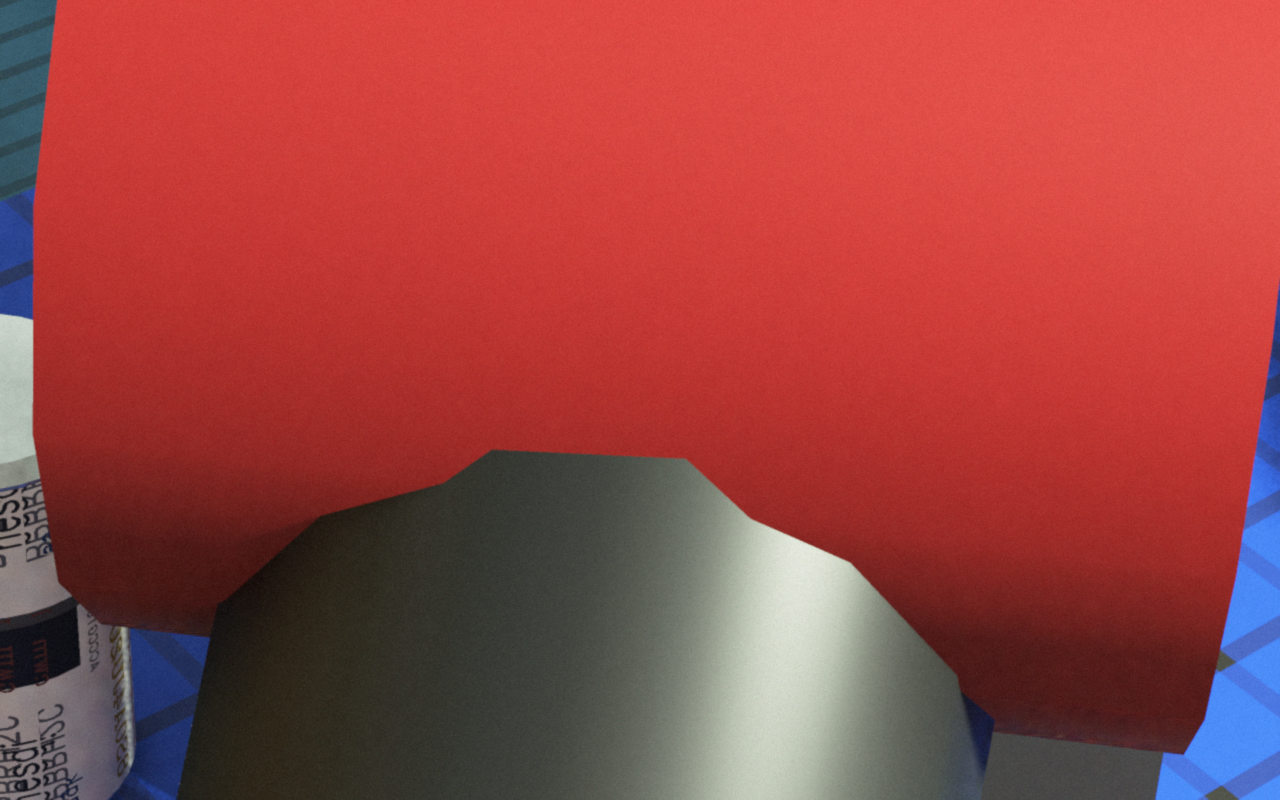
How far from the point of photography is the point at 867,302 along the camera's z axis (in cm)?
34.1

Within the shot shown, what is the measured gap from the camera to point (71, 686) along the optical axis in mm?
948

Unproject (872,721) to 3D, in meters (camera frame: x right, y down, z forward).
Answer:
(0.021, 0.029, 0.358)

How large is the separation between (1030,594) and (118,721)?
2.113ft

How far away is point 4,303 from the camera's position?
1147 millimetres

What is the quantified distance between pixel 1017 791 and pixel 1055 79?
1.911 feet

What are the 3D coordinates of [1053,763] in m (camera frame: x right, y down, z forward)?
(0.095, 0.084, 0.900)

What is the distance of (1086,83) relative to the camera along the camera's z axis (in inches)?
13.39

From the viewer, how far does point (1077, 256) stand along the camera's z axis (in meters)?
0.340

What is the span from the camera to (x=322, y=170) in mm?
345

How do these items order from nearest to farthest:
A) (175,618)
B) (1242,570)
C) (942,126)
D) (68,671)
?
(942,126) < (175,618) < (68,671) < (1242,570)

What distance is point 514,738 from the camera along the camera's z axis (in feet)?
1.141

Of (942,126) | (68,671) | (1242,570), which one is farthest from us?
(1242,570)

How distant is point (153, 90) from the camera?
0.346 meters

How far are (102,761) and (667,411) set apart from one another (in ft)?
2.118

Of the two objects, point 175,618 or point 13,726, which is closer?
point 175,618

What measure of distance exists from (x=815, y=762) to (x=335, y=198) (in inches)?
2.62

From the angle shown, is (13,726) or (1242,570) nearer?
(13,726)

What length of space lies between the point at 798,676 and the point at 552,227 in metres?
0.047

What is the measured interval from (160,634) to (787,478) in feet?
2.313

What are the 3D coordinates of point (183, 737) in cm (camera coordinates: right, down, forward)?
(-11.8, 8.7, 100.8)

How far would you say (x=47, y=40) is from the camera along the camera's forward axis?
7.968 feet

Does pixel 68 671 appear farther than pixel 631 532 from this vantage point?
Yes
